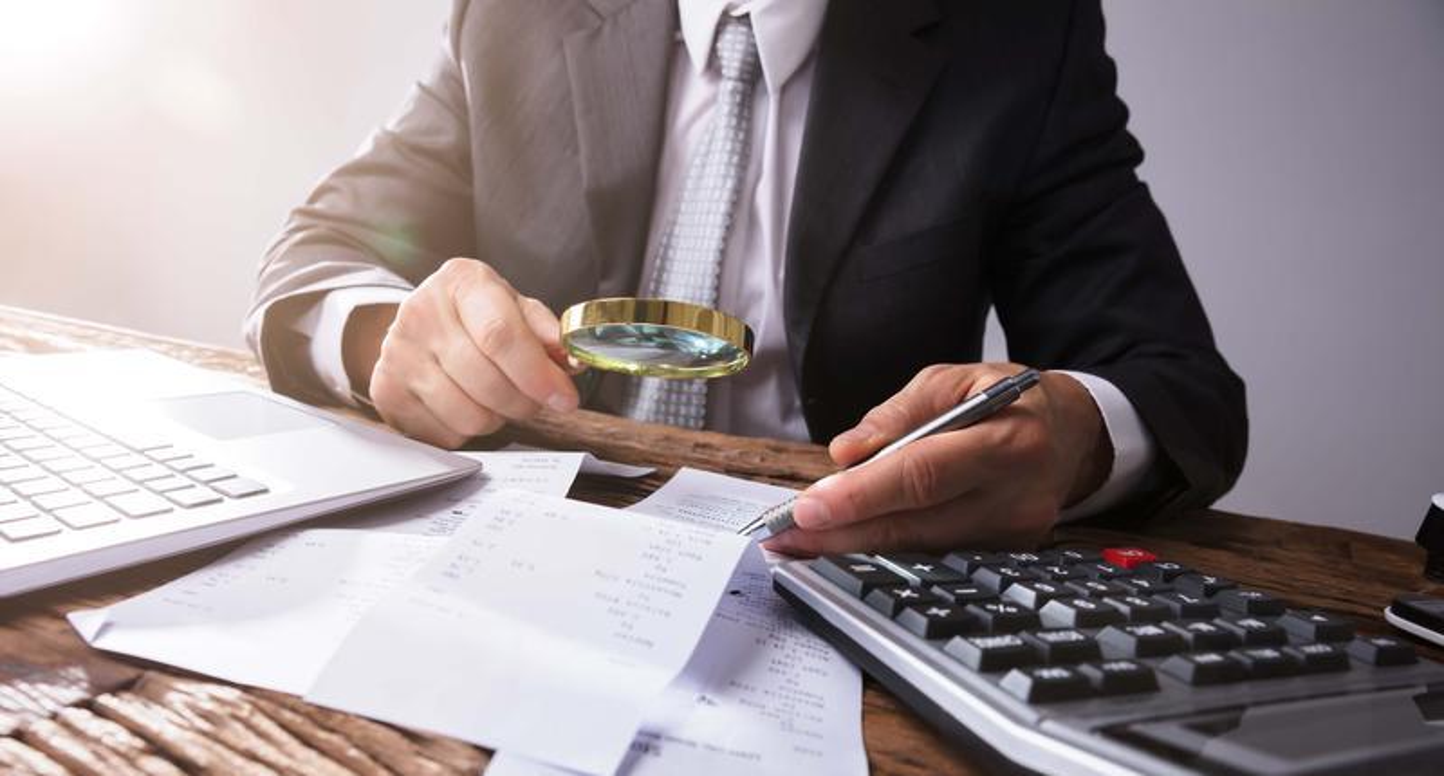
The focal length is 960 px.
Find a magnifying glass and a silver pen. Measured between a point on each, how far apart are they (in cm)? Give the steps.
Magnifying glass: pixel (656, 338), depth ≈ 43.9 cm
Silver pen: pixel (930, 428), depth ≈ 40.1 cm
Difference in the image plane ≈ 12.4 cm
Depth difference = 43.9 - 40.1 = 3.8 cm
Straight-line distance = sqrt(difference in the image plane^2 + depth difference^2) = sqrt(12.4^2 + 3.8^2) = 13.0 cm
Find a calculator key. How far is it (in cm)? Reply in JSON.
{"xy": [991, 652], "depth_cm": 26.7}
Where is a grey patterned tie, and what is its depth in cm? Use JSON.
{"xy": [703, 221], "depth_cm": 78.0}
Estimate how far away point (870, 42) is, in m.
0.729
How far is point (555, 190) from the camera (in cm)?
78.2
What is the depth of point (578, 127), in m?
0.770
